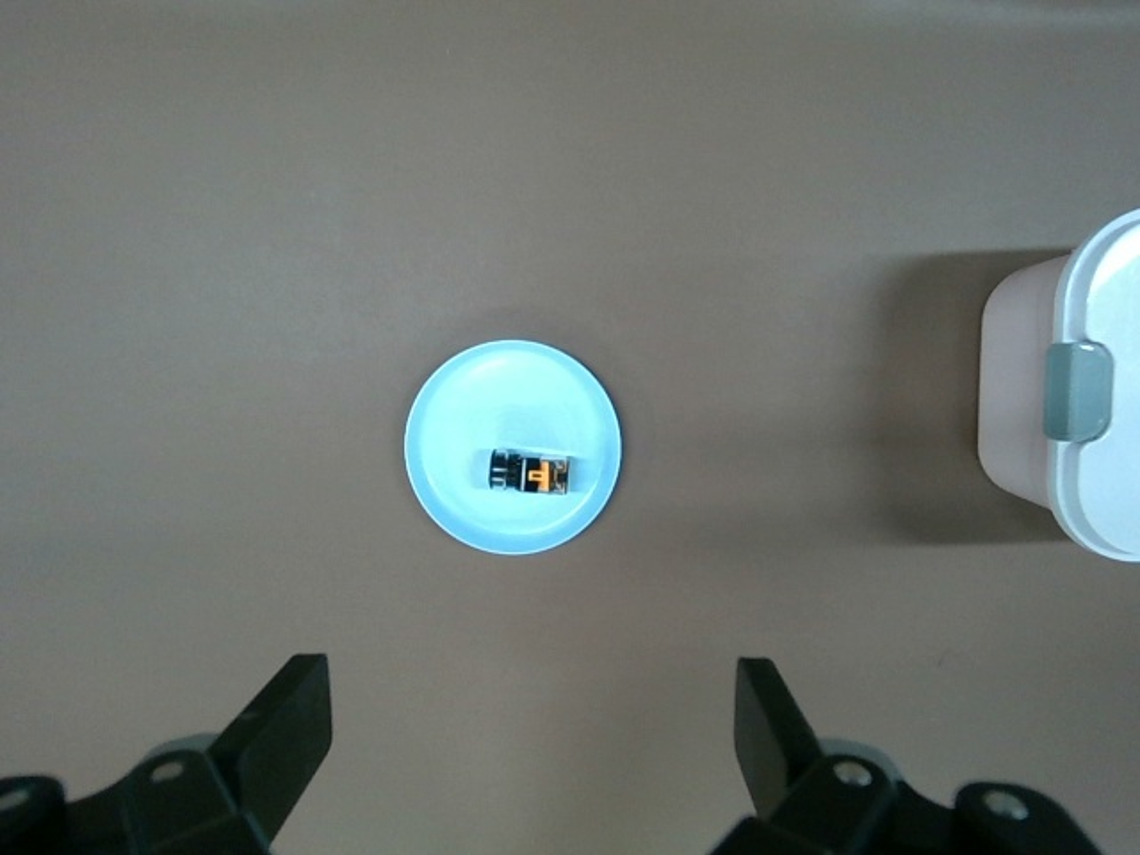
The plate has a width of 19 cm.
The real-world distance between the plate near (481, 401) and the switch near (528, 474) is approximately 8 cm.
